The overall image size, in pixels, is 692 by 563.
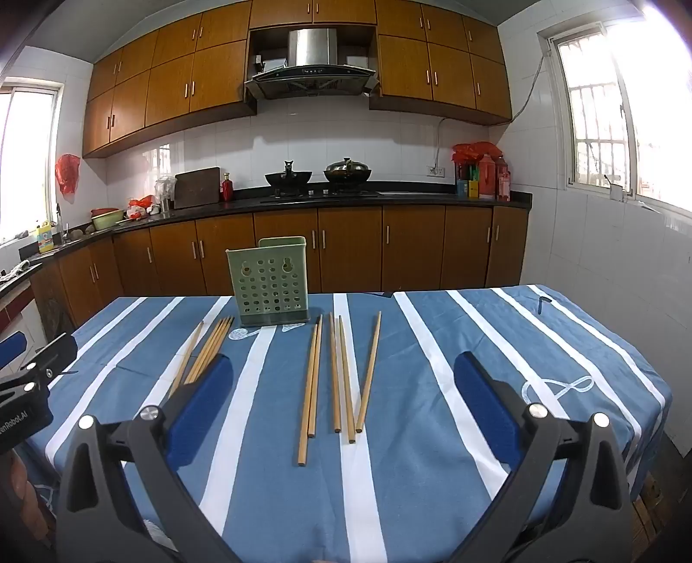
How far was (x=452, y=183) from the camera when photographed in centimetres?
205.6

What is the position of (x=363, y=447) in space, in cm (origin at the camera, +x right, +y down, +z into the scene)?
(1.9, 16.6, 23.2)

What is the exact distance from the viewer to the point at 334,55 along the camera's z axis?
4.426 ft

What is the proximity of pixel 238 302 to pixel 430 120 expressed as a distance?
2.182 meters

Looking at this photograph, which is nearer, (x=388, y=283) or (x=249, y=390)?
(x=249, y=390)

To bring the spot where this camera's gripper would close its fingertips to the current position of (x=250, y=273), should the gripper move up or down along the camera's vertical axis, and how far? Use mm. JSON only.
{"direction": "up", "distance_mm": 51}

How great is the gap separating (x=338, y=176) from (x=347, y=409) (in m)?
1.600

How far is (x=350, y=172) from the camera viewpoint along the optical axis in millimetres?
1607

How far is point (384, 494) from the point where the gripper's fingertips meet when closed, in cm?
16.2

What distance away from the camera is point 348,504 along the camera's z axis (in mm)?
170

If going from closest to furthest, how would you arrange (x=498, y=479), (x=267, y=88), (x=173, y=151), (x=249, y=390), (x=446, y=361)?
(x=498, y=479)
(x=249, y=390)
(x=446, y=361)
(x=267, y=88)
(x=173, y=151)

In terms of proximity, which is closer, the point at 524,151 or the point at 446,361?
the point at 446,361

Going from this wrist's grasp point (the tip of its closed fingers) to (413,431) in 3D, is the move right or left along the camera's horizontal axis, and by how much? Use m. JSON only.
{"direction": "right", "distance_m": 0.073}

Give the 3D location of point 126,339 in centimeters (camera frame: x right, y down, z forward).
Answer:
(-42.9, 11.2, 38.4)

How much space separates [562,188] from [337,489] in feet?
6.420

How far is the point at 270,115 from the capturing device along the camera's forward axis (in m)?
1.734

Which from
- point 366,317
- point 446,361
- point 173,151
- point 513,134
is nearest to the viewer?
point 446,361

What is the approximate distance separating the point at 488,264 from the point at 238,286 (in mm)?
1789

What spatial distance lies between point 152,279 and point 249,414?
1.758 meters

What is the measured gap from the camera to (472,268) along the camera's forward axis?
1.724 meters

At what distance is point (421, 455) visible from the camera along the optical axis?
0.215 m

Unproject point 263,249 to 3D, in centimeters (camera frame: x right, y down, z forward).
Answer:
(-12.9, -5.3, 40.9)

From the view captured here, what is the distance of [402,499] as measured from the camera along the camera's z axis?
17.1 centimetres

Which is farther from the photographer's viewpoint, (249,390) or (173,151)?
(173,151)

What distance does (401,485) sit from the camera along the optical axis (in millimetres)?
186

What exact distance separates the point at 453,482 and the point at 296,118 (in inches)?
86.97

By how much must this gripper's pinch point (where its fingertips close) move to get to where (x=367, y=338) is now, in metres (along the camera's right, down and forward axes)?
(0.037, 0.054, 0.297)
